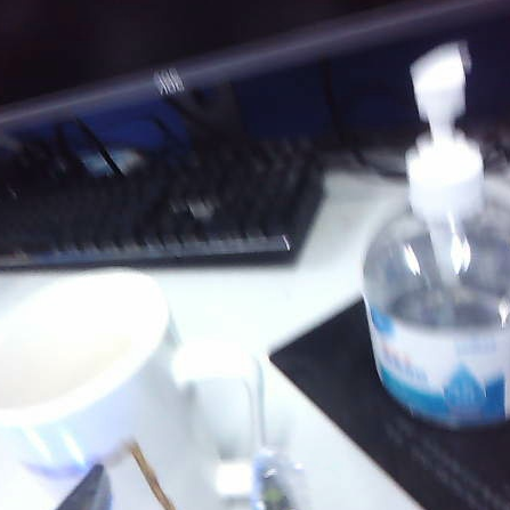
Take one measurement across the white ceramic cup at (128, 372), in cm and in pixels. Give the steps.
Physical size ≈ 7.2 cm
Opposite edges: (82, 472), (163, 297)
Size in pixels = √((163 - 82)² + (472 - 297)²) = 193 px
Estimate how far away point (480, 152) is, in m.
0.484
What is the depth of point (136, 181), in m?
0.550
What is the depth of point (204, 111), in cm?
55.9
